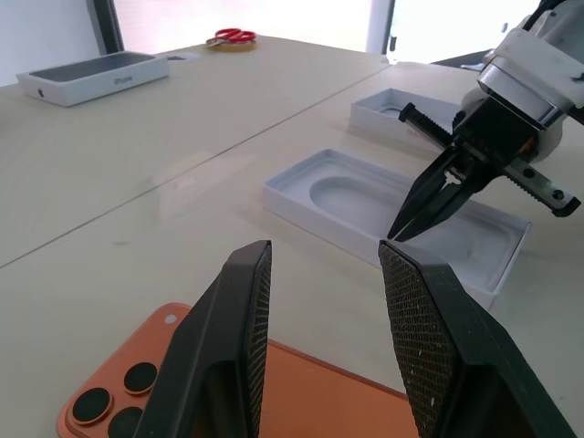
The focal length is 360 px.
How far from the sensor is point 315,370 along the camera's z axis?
0.482ft

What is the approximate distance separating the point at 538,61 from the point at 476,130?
0.044 m

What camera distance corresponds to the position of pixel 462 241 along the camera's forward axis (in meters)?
0.259

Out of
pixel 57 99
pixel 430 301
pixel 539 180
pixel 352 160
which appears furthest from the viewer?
pixel 57 99

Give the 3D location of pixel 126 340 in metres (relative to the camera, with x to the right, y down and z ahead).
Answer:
(-0.089, 0.064, 0.190)

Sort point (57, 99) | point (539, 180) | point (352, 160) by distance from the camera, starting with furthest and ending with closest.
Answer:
point (57, 99) > point (352, 160) > point (539, 180)

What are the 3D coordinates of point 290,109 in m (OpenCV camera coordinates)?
(-0.003, -0.149, 0.478)

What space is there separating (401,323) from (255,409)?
1.54 inches

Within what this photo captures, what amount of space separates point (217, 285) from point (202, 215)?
216 millimetres

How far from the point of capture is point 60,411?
147mm

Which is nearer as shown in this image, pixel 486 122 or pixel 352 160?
pixel 486 122

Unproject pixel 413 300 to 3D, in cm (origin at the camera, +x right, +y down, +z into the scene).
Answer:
(2.6, 1.7, 7.7)

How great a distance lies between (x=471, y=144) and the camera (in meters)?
0.216

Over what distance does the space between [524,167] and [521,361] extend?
18.7 centimetres

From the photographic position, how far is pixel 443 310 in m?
0.066

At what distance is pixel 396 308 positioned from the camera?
0.090m

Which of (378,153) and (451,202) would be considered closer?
(451,202)

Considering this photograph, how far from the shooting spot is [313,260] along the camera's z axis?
0.244 meters

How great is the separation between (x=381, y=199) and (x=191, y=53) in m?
0.603

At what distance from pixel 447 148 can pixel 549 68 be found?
2.68 inches

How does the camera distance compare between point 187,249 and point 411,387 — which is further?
point 187,249

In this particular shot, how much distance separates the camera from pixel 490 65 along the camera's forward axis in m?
0.200

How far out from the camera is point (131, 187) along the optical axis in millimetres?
316
